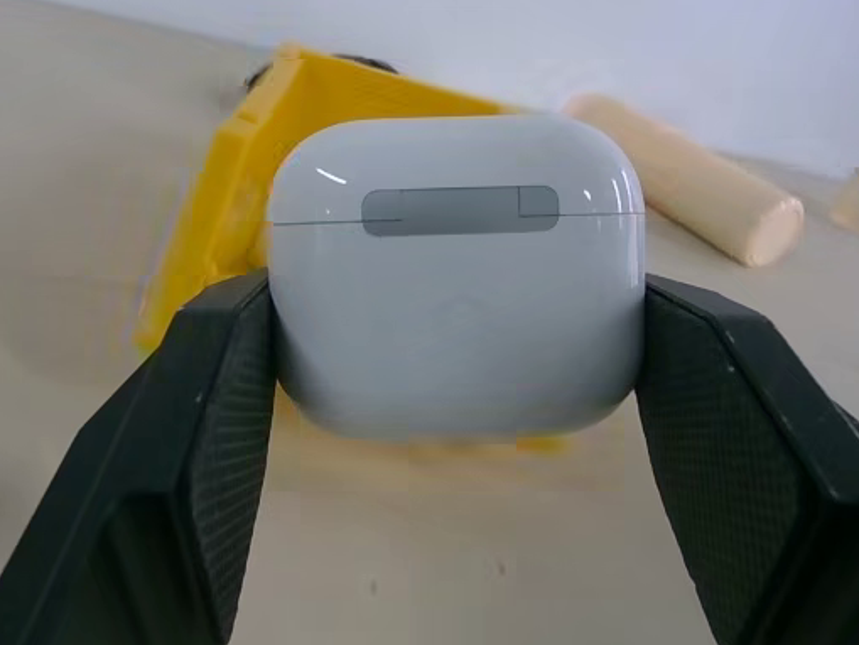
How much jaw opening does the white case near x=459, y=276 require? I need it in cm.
Something like 5 cm.

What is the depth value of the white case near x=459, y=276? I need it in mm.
Roughly 87 mm.

